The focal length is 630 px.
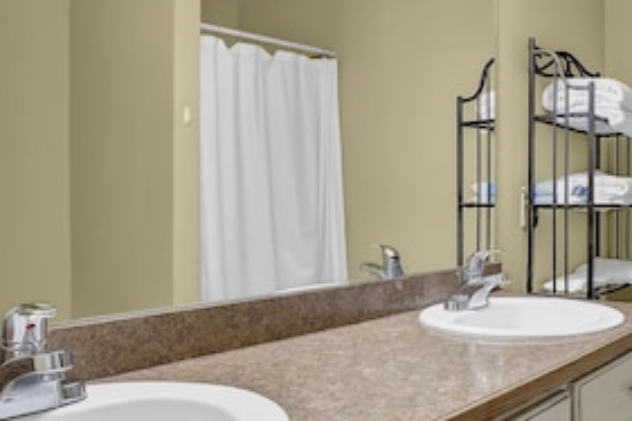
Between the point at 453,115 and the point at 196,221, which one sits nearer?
the point at 196,221

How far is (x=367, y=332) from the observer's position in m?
1.34

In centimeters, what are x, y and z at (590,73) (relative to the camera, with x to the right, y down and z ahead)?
(107, -54, 227)

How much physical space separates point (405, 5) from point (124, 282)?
99cm

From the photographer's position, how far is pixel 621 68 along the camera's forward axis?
7.55 feet

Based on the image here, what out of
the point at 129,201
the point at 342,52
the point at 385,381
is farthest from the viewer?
the point at 342,52

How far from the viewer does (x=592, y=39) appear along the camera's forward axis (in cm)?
228

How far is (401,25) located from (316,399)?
1.07 m

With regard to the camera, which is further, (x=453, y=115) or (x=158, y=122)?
(x=453, y=115)

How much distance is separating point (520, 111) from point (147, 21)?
1192 millimetres

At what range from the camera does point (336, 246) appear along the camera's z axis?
4.88 feet

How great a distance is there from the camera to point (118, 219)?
116 centimetres

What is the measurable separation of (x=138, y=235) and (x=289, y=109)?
16.8 inches

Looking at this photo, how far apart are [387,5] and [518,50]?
0.56 m

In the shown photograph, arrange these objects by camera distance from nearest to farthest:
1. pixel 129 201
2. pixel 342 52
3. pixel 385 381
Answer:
pixel 385 381 → pixel 129 201 → pixel 342 52

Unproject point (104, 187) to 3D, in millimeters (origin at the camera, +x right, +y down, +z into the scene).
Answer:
(-329, -38, 1151)

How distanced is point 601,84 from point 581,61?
0.47m

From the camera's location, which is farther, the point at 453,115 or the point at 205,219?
the point at 453,115

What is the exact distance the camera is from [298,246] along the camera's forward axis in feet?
4.65

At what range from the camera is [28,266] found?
42.4 inches

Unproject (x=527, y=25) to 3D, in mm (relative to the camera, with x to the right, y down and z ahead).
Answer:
(700, -613, 1961)

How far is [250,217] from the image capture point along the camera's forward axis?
1.33 metres

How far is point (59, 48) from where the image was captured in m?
1.09
